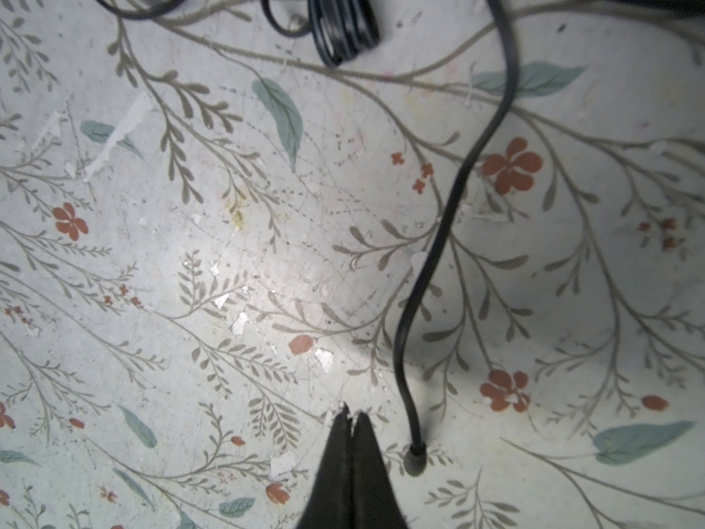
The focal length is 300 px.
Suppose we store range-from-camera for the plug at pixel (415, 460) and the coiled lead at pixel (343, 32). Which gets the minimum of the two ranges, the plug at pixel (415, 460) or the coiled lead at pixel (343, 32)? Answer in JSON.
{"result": "the coiled lead"}

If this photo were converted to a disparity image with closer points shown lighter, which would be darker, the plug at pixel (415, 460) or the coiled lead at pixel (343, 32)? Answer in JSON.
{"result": "the plug"}

